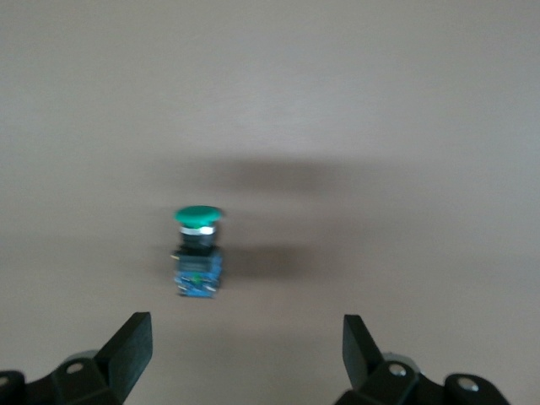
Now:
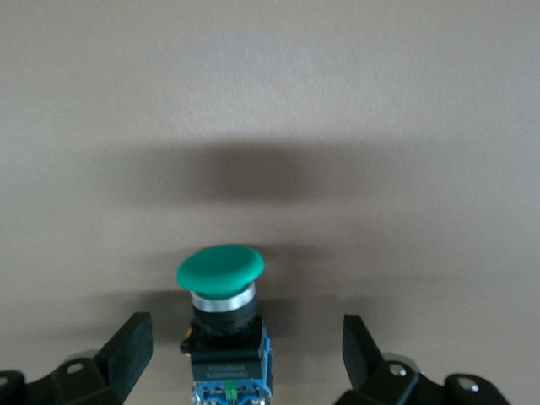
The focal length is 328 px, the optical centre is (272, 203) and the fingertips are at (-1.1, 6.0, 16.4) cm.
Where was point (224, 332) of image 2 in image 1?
[196, 246]
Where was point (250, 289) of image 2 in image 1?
[214, 227]
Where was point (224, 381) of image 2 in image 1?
[193, 273]
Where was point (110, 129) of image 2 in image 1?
[150, 141]
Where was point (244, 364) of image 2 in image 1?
[205, 264]
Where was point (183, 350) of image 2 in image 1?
[171, 254]
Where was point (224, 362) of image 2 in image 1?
[194, 262]
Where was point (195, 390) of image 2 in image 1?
[176, 276]
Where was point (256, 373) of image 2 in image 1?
[210, 270]
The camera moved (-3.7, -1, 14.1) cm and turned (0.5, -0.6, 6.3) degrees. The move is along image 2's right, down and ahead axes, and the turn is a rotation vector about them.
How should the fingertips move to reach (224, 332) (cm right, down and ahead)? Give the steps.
In image 1: (196, 246)
Lens distortion: small
Without the rotation = (196, 246) rotated by (-0.5, 0.6, -6.3) degrees = (205, 257)
Shift in y = 257 - 332 = -75 px
Pixels from centre = 257 - 203 = 54 px
Depth = (focal length * move down - pixels from centre * move ahead) / shift = (328 * (-1) - 54 * 14.1) / (-75) = (-328 - 761.4) / (-75) = -1089.4 / (-75) = 14.5 cm
Right of the camera = (x - centre x) * depth / focal length = (224 - 272) * 14.5 / 328 = -2.1 cm
Down from the camera = (y - centre y) * depth / focal length = (332 - 203) * 14.5 / 328 = 5.7 cm
From the fingertips = (right, down, depth) - fingertips = (-2.1, 5.7, 14.5) - (-1.1, 6.0, 16.4) = (-1.0, -0.3, -1.9) cm
If I closed now, would that point be between the fingertips? yes
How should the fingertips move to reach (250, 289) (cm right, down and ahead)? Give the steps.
In image 1: (214, 227)
Lens distortion: small
Without the rotation = (214, 227) rotated by (-0.5, 0.6, -6.3) degrees = (221, 236)
Shift in y = 236 - 289 = -53 px
Pixels from centre = 236 - 203 = 33 px
Depth = (focal length * move down - pixels from centre * move ahead) / shift = (328 * (-1) - 33 * 14.1) / (-53) = (-328 - 465.3) / (-53) = -793.3 / (-53) = 15.0 cm
Right of the camera = (x - centre x) * depth / focal length = (250 - 272) * 15.0 / 328 = -1.0 cm
Down from the camera = (y - centre y) * depth / focal length = (289 - 203) * 15.0 / 328 = 3.9 cm
From the fingertips = (right, down, depth) - fingertips = (-1.0, 3.9, 15.0) - (-1.1, 6.0, 16.4) = (0.1, -2.1, -1.4) cm
If I closed now, would that point be between the fingertips? no
